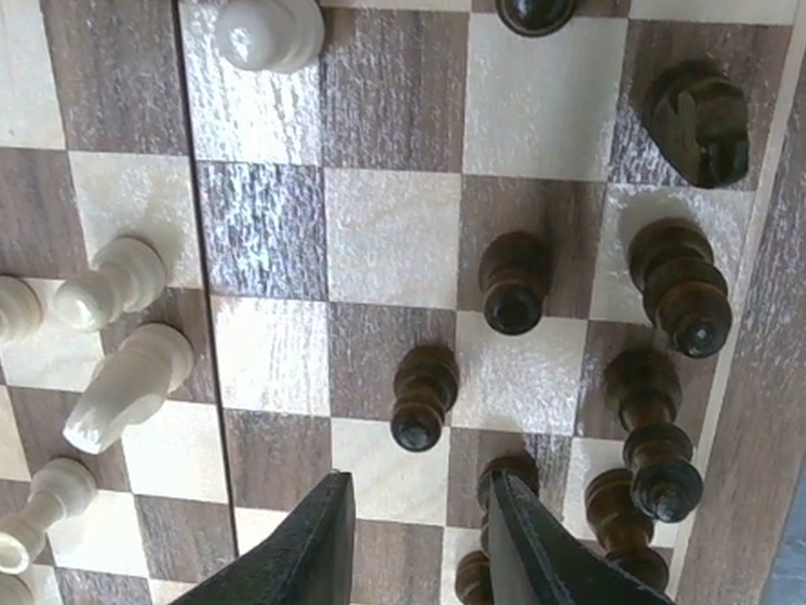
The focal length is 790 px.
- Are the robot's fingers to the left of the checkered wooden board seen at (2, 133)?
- no
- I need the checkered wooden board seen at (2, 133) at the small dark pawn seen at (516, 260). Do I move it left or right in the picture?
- right
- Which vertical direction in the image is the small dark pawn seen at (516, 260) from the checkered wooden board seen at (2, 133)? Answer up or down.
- down
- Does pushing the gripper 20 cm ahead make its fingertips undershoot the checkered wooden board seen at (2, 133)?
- no
